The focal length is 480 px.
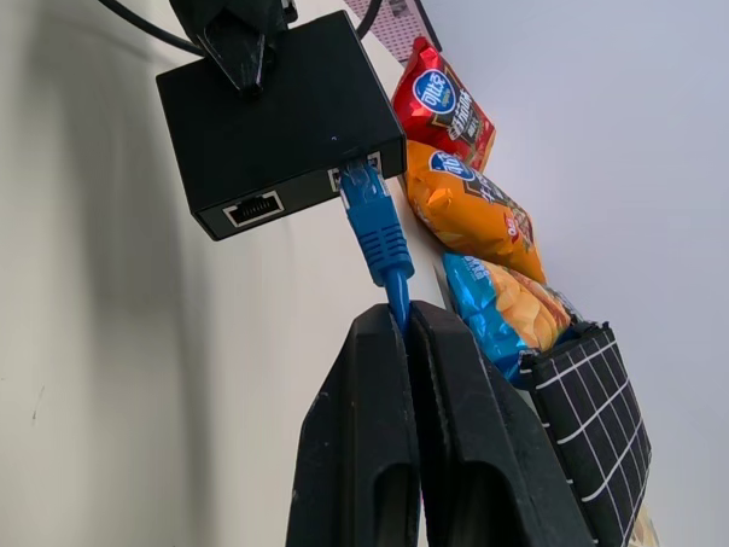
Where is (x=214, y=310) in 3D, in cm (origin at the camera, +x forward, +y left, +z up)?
(20.9, 6.6, -1.7)

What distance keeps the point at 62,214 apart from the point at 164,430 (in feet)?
0.285

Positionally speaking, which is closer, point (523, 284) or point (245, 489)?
point (245, 489)

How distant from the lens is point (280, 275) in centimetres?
26.0

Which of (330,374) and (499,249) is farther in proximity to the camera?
(499,249)

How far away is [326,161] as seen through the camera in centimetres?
13.5

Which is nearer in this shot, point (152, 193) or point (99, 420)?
point (99, 420)

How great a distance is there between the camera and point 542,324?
422 mm

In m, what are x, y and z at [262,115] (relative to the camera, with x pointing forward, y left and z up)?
(0.141, 0.030, 0.047)

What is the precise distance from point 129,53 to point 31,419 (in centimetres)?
19.0

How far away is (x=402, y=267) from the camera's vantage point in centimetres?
10.7

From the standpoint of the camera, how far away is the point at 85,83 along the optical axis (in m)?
0.206

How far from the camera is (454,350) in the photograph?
74mm

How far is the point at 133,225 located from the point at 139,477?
99 millimetres

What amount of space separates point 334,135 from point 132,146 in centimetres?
12.4

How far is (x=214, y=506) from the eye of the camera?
0.166m

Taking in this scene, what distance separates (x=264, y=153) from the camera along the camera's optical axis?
13.8cm

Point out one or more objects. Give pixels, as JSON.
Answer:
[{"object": "blue Ethernet cable", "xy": [375, 232]}]
